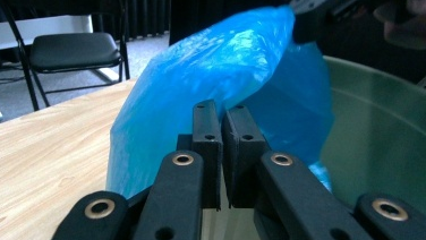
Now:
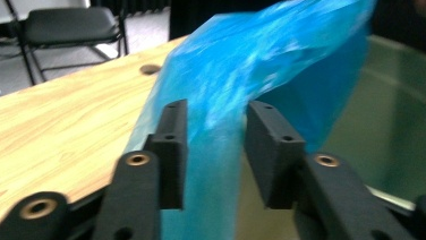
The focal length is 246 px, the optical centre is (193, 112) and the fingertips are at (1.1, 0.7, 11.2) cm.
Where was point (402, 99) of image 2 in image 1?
[376, 116]
